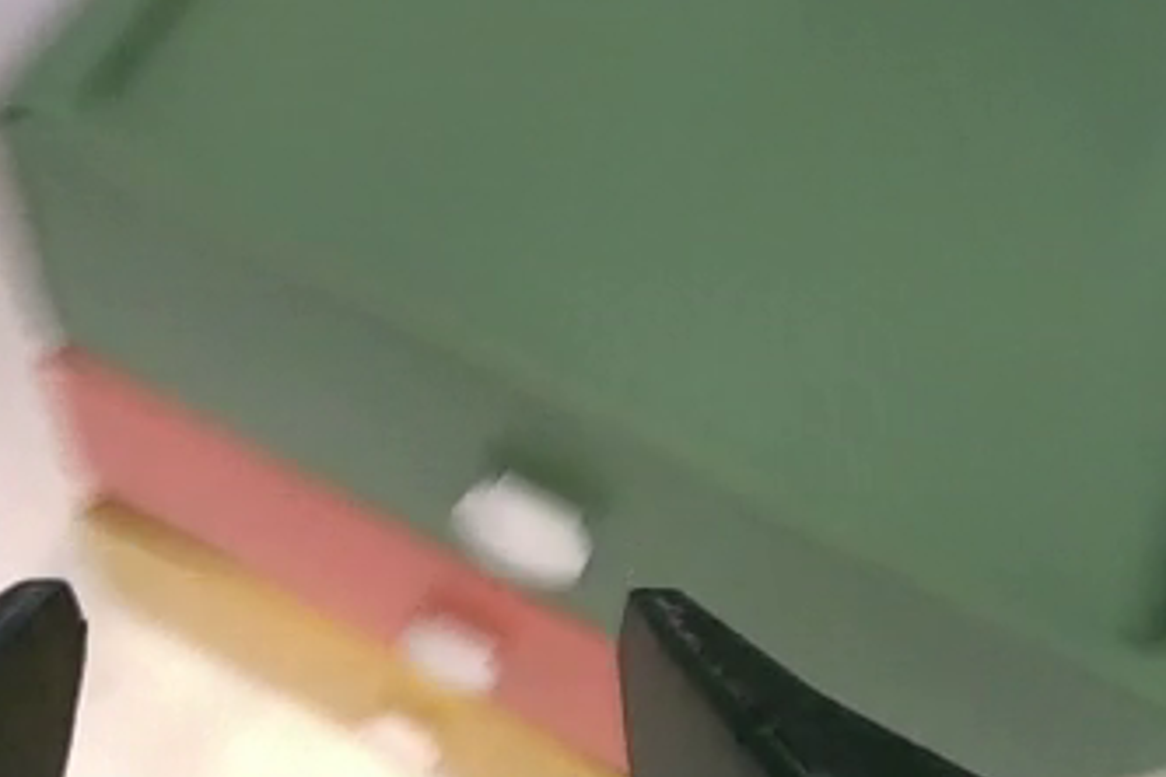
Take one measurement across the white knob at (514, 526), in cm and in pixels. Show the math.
Real span: about 2.3 cm
Edges: (461, 503), (585, 559)
Span in pixels = sqrt((585 - 461)^2 + (559 - 503)^2) = 136 px
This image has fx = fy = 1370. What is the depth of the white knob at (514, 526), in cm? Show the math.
Depth = focal length * real span / span in pixels = 1370 * 2.3 / 136 = 23.2 cm
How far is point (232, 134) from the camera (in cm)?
20.1
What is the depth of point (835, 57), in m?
0.222
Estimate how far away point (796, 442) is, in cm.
19.3
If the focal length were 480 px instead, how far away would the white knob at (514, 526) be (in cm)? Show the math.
Depth = focal length * real span / span in pixels = 480 * 2.3 / 136 = 8.1 cm
